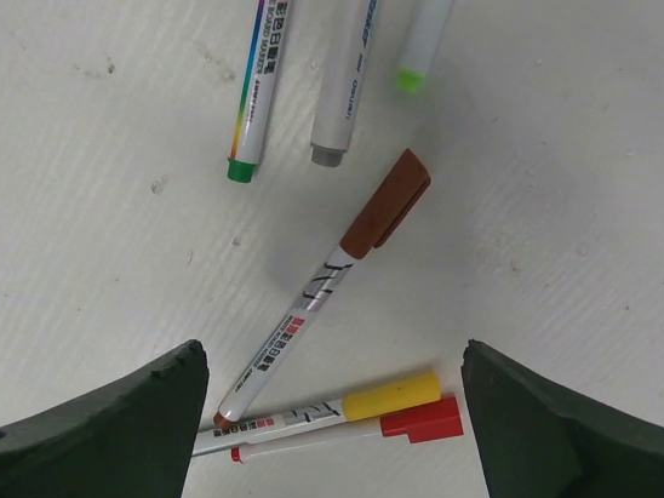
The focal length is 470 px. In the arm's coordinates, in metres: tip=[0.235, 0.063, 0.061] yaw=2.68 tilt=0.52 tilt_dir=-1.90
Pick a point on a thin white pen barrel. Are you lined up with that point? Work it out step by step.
Thin white pen barrel: at (328, 278)
Where the gripper would land: (345, 299)
Offset right in the picture ≈ -0.006 m
Offset up in the picture ≈ 0.010 m
Picture right, in the arm's axes = (cos(yaw), sin(yaw)) = (cos(2.68), sin(2.68)) = (-0.895, 0.445)
Picture up, in the arm's axes = (-sin(yaw), cos(yaw)) = (-0.445, -0.895)
Move = offset right · picture right + offset up · picture up = -0.006 · (-0.895, 0.445) + 0.010 · (-0.445, -0.895) = (0.001, -0.012) m
Target = tip + move = (0.235, 0.063) + (0.001, -0.012) = (0.236, 0.051) m
Length of the move = √(0.001² + (-0.012)²) = 0.012 m
Lined up (within 0.02 m)? 0.012 < 0.02, so yes
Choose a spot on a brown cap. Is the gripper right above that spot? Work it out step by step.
Brown cap: at (406, 182)
Where the gripper would land: (345, 299)
Offset right in the picture ≈ 0.022 m
Offset up in the picture ≈ 0.048 m
Picture right, in the arm's axes = (cos(yaw), sin(yaw)) = (cos(2.68), sin(2.68)) = (-0.895, 0.445)
Picture up, in the arm's axes = (-sin(yaw), cos(yaw)) = (-0.445, -0.895)
Move = offset right · picture right + offset up · picture up = 0.022 · (-0.895, 0.445) + 0.048 · (-0.445, -0.895) = (-0.041, -0.033) m
Target = tip + move = (0.235, 0.063) + (-0.041, -0.033) = (0.194, 0.030) m
Length of the move = √((-0.041)² + (-0.033)²) = 0.053 m
Lined up (within 0.02 m)? 0.053 ≥ 0.02, so no
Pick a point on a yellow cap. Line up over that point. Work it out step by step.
Yellow cap: at (417, 390)
Where the gripper would land: (345, 299)
Offset right in the picture ≈ 0.031 m
Offset up in the picture ≈ -0.037 m
Picture right, in the arm's axes = (cos(yaw), sin(yaw)) = (cos(2.68), sin(2.68)) = (-0.895, 0.445)
Picture up, in the arm's axes = (-sin(yaw), cos(yaw)) = (-0.445, -0.895)
Move = offset right · picture right + offset up · picture up = 0.031 · (-0.895, 0.445) + (-0.037) · (-0.445, -0.895) = (-0.011, 0.047) m
Target = tip + move = (0.235, 0.063) + (-0.011, 0.047) = (0.224, 0.110) m
Length of the move = √((-0.011)² + 0.047²) = 0.048 m
Lined up before moving (within 0.02 m)? 0.048 ≥ 0.02, so no
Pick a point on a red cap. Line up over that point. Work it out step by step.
Red cap: at (436, 421)
Where the gripper would land: (345, 299)
Offset right in the picture ≈ 0.039 m
Offset up in the picture ≈ -0.050 m
Picture right, in the arm's axes = (cos(yaw), sin(yaw)) = (cos(2.68), sin(2.68)) = (-0.895, 0.445)
Picture up, in the arm's axes = (-sin(yaw), cos(yaw)) = (-0.445, -0.895)
Move = offset right · picture right + offset up · picture up = 0.039 · (-0.895, 0.445) + (-0.050) · (-0.445, -0.895) = (-0.013, 0.062) m
Target = tip + move = (0.235, 0.063) + (-0.013, 0.062) = (0.222, 0.125) m
Length of the move = √((-0.013)² + 0.062²) = 0.063 m
Lined up before moving (within 0.02 m)? 0.063 ≥ 0.02, so no
